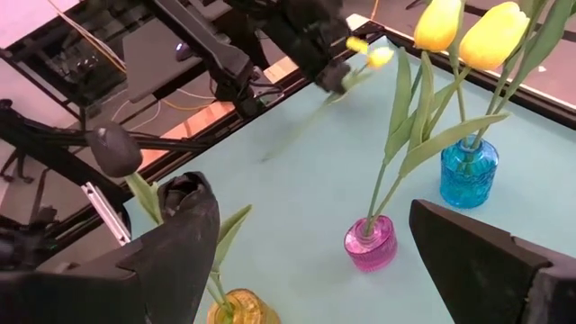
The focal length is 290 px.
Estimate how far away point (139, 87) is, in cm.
90.6
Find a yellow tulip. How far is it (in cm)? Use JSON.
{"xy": [492, 37], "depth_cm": 20.9}
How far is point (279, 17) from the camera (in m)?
0.437
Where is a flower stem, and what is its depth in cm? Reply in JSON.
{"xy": [373, 217], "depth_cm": 35.1}
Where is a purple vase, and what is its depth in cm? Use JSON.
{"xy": [371, 248], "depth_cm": 35.4}
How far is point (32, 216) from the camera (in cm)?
238.9
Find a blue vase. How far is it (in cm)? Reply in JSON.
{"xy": [469, 165], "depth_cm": 35.6}
